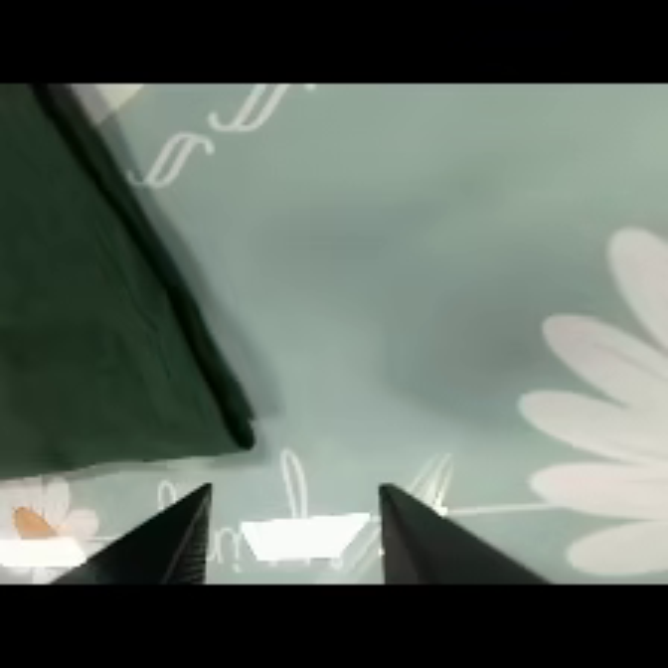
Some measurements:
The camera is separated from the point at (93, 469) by 0.29 metres.
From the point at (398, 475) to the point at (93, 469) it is 0.15 metres.
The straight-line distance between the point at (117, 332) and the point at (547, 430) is 0.14 metres.
